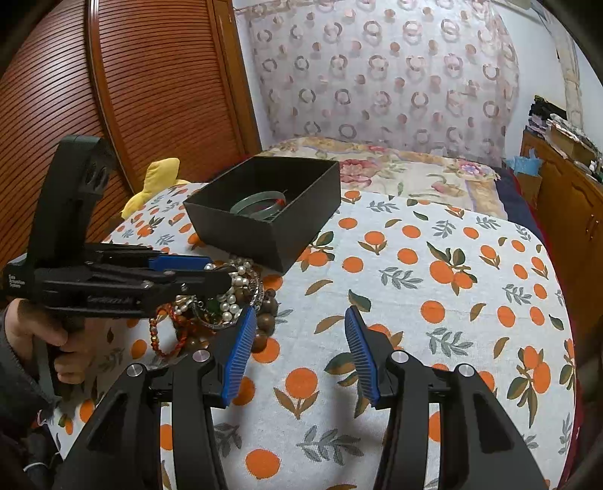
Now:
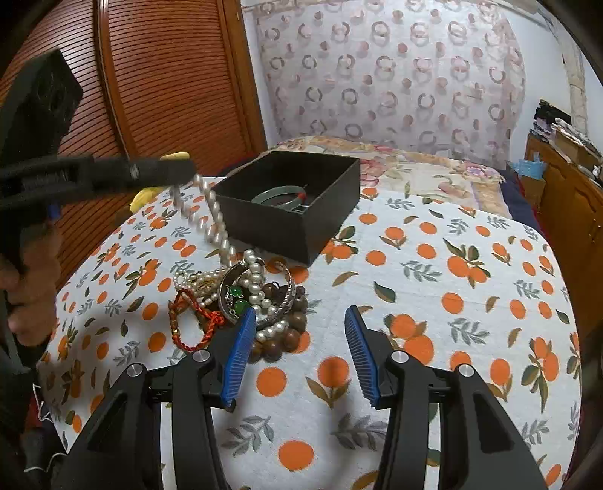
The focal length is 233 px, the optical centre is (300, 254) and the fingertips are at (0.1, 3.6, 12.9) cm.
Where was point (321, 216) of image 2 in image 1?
[295, 222]
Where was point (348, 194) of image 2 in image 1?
[326, 198]
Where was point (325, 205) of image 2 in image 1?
[298, 212]
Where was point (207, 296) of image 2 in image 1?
[182, 303]
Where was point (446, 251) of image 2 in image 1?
[429, 256]
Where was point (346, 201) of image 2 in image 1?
[324, 206]
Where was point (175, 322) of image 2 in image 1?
[154, 329]
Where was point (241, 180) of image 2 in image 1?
[224, 186]
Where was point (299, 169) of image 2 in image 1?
[280, 174]
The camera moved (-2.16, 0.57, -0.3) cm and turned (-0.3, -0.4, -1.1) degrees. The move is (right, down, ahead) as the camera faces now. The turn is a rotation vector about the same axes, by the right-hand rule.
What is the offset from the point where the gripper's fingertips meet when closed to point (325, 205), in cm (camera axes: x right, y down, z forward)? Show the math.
In image 1: (298, 212)
Lens distortion: small
Without the rotation = (298, 212) rotated by (0.3, 0.4, 1.1) degrees = (300, 211)
Disparity in x = 300 - 325 = -25 px
Pixels from centre = 300 - 300 = 0 px
Depth = (focal length · move right - pixels from centre · move ahead) / disparity = (233 · (-2.16) - 0 · (-0.3)) / (-25) = (-503.28 - 0) / (-25) = -503.28 / (-25) = 20.1 cm
Right of the camera = (x - centre x) · depth / focal length = (325 - 300) · 20.1 / 233 = 2.2 cm
Down from the camera = (y - centre y) · depth / focal length = (205 - 254) · 20.1 / 233 = -4.2 cm
From the fingertips = (right, down, depth) - fingertips = (2.2, -4.2, 20.1) - (0.1, 3.6, 12.9) = (2.1, -7.8, 7.2) cm
Would the fingertips close on that exact spot? no
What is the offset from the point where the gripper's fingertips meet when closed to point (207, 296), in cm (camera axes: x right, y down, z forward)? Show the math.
In image 1: (182, 303)
Lens distortion: too large to triangulate
Estimated depth ≈ 17.9 cm
Right of the camera ≈ -7.7 cm
Down from the camera ≈ 3.4 cm
From the fingertips = (right, down, depth) - fingertips = (-7.7, 3.4, 17.9) - (0.1, 3.6, 12.9) = (-7.8, -0.2, 5.0) cm
Would the fingertips close on that exact spot? no
